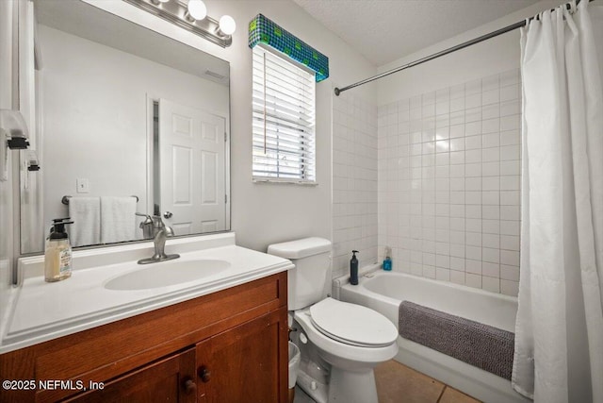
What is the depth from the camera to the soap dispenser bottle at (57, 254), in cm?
79.4
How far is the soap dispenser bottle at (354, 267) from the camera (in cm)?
200.8
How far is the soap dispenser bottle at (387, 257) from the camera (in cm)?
242.5
